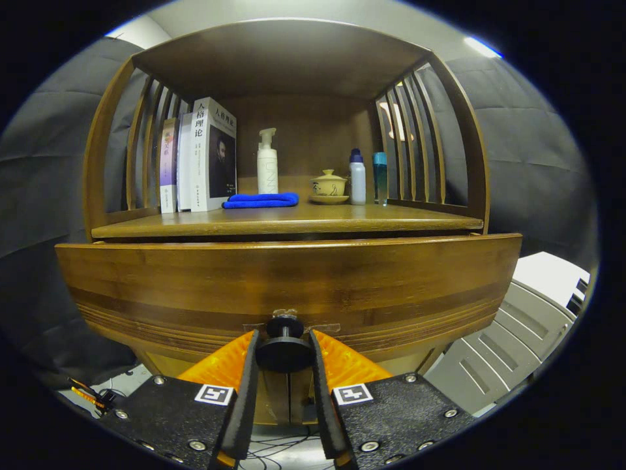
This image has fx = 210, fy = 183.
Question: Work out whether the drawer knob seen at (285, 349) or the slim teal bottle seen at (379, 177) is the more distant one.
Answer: The slim teal bottle

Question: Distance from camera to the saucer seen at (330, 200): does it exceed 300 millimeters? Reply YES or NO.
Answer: YES

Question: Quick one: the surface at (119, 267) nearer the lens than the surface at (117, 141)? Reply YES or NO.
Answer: YES

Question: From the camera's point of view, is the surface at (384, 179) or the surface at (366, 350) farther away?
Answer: The surface at (384, 179)

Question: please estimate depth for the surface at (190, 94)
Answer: Approx. 369 millimeters

